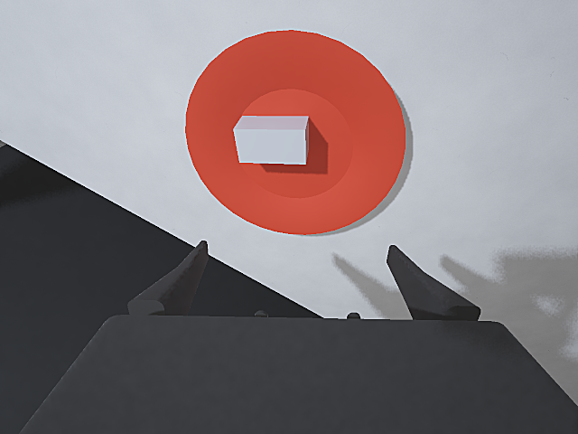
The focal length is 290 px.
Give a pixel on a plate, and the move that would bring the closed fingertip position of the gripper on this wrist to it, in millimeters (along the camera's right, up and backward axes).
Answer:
(337, 131), offset (33, 90, -60)

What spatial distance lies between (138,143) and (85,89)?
0.188ft

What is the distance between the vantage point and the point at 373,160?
0.240 m

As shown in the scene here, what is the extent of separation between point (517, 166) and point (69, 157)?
418mm

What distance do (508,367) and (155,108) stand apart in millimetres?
279

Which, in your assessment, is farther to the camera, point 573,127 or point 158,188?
point 158,188

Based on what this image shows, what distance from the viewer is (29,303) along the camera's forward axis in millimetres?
487

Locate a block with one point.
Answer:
(273,139)

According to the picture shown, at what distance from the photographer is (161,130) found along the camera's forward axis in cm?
26.3

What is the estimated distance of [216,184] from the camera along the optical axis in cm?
27.7

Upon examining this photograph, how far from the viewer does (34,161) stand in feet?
2.045

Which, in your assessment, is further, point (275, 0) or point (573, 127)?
point (573, 127)

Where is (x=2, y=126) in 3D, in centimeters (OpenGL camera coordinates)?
(-28.3, 8.9, -28.5)

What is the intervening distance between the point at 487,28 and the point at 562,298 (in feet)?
1.047

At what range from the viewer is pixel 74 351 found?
488 millimetres

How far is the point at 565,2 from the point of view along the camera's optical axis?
16.8 centimetres

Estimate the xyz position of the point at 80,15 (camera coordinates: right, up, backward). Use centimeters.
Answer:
(-15.1, 14.6, -21.0)

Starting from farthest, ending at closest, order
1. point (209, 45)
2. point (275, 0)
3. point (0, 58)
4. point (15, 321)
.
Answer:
point (15, 321)
point (0, 58)
point (209, 45)
point (275, 0)

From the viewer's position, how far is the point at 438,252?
31.1 cm
